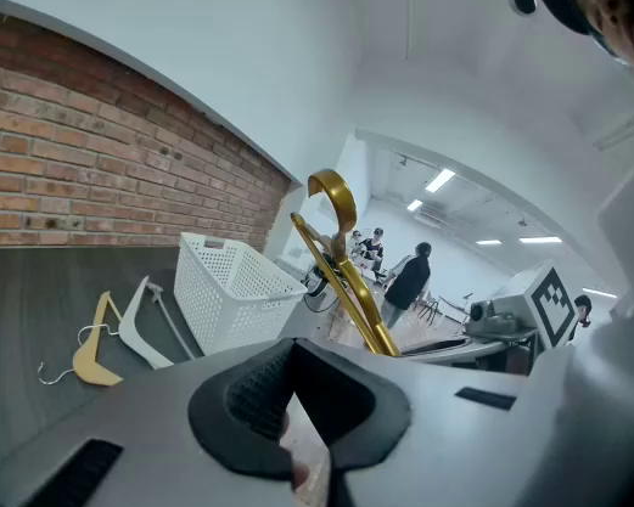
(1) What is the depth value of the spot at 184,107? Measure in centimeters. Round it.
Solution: 52
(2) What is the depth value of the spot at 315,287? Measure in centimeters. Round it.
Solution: 140
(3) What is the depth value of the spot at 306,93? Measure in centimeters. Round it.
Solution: 100
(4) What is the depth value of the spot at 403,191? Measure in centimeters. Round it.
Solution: 518
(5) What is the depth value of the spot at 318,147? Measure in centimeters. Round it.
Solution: 150
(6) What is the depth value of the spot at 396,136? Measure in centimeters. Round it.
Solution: 146
